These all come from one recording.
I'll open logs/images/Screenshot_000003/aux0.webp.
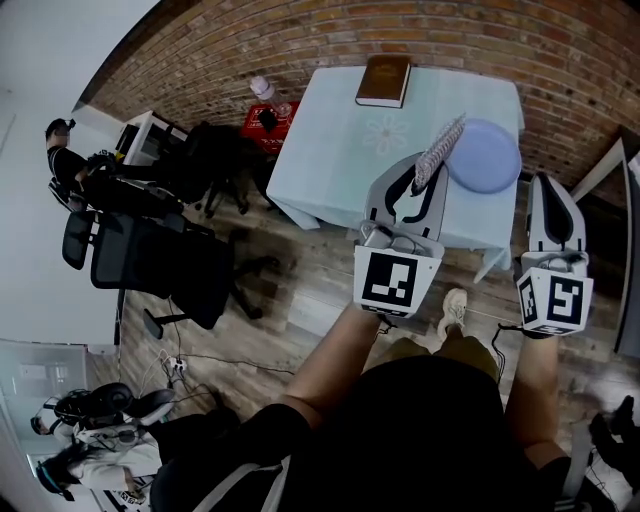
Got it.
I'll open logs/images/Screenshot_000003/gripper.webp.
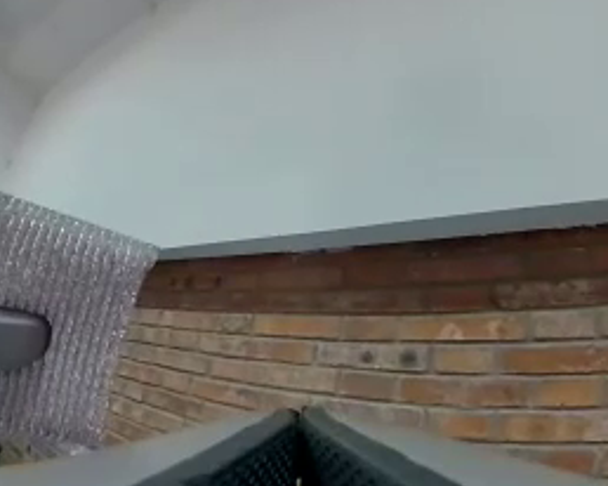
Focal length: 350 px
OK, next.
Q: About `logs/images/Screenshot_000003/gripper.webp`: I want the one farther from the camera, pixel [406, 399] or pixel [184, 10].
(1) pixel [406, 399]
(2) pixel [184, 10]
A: (2) pixel [184, 10]
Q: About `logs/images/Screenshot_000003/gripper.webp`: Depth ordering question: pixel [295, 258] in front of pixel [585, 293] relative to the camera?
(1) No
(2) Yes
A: (1) No
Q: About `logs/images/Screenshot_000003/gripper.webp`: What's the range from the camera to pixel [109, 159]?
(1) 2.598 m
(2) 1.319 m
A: (2) 1.319 m
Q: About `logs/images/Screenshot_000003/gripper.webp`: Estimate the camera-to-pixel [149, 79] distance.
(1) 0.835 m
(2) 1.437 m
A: (2) 1.437 m
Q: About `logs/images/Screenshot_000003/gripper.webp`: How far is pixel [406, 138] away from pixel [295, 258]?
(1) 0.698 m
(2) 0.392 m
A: (2) 0.392 m
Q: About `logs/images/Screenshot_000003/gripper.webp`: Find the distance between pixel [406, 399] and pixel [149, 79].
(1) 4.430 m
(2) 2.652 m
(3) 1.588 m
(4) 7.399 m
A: (3) 1.588 m
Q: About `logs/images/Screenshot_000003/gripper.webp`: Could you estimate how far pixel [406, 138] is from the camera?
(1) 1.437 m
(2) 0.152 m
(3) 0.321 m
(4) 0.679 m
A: (4) 0.679 m
